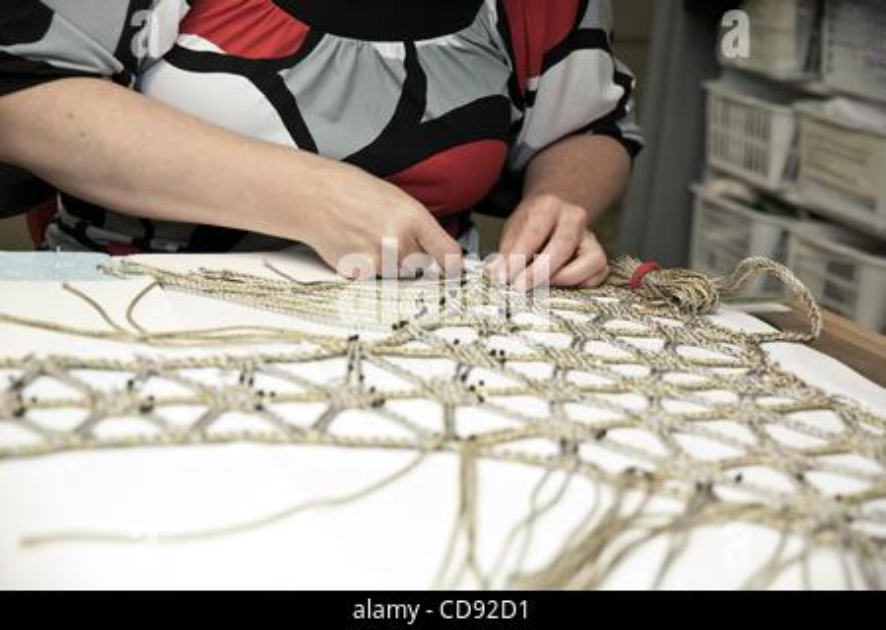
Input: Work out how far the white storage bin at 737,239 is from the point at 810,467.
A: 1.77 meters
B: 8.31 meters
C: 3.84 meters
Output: A: 1.77 meters
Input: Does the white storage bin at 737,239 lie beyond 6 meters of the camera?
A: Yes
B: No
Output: B: No
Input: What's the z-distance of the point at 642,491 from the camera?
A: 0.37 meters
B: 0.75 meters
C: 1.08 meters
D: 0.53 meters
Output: C: 1.08 meters
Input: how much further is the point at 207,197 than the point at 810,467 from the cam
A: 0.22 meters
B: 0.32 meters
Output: B: 0.32 meters
